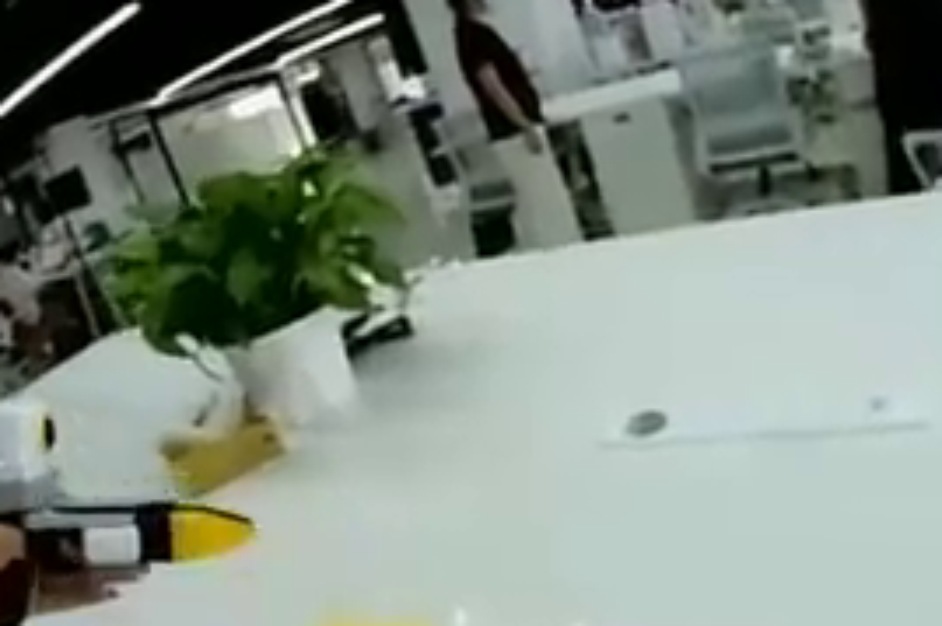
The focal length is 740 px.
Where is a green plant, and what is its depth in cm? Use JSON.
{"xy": [271, 250], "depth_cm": 84.2}
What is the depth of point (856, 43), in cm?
249.9
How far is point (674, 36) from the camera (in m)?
5.139
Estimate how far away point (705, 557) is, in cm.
45.4
